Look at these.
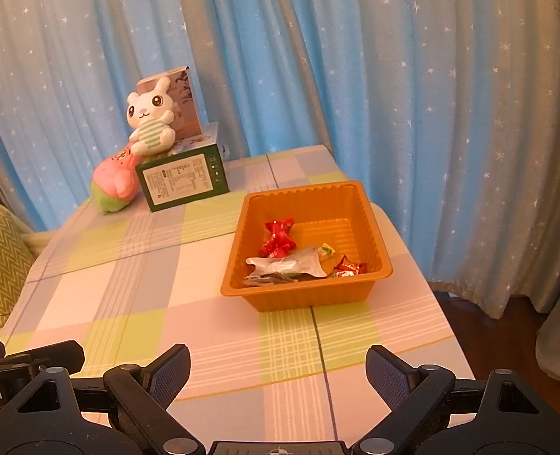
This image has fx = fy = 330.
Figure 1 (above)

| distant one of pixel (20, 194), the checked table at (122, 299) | pixel (20, 194) |
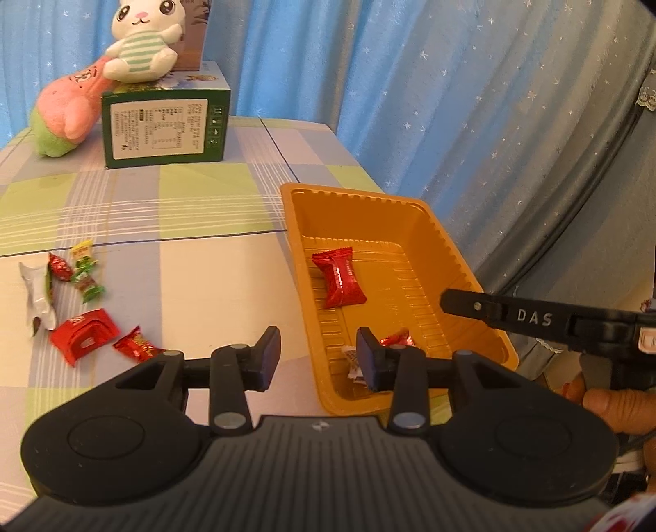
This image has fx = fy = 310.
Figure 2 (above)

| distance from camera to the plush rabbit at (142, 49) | 31.2 cm |
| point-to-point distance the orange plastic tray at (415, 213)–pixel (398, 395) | 38.3 cm |
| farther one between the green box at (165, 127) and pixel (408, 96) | pixel (408, 96) |
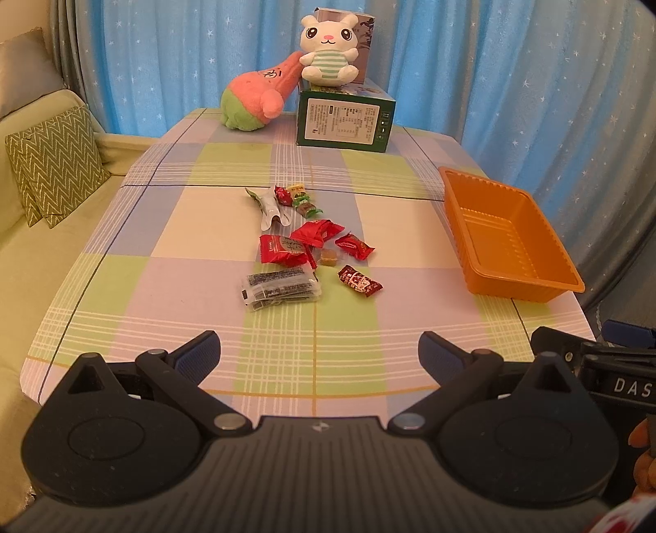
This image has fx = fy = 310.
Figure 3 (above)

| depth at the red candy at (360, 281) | 36.5 cm |
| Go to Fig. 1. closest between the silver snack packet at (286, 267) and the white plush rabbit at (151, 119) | the silver snack packet |
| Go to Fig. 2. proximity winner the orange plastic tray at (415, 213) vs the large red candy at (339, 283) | the large red candy |
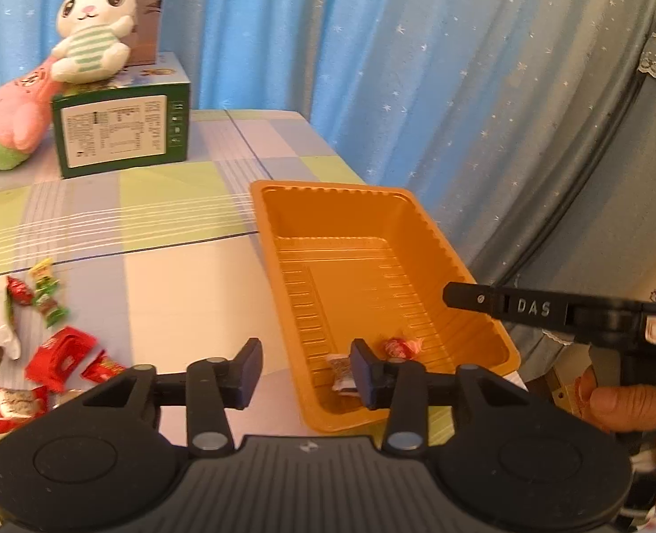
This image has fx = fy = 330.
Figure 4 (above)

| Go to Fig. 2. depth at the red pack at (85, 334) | 20.7 cm |
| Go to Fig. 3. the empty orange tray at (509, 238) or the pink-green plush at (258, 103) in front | the empty orange tray |
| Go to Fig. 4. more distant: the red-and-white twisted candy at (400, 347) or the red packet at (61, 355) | the red-and-white twisted candy |
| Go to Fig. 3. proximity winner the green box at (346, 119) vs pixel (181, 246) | pixel (181, 246) |
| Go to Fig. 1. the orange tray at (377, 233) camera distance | 46.1 cm |
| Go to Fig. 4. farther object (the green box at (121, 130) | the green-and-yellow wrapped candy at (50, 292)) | the green box |
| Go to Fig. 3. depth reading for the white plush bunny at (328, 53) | 53.4 cm |
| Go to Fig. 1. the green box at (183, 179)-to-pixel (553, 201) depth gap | 13.5 cm |
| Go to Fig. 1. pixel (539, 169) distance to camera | 82.5 cm |
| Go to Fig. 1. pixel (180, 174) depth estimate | 76.2 cm |
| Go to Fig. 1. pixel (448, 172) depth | 104.4 cm |
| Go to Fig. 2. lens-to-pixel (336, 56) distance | 60.4 cm |
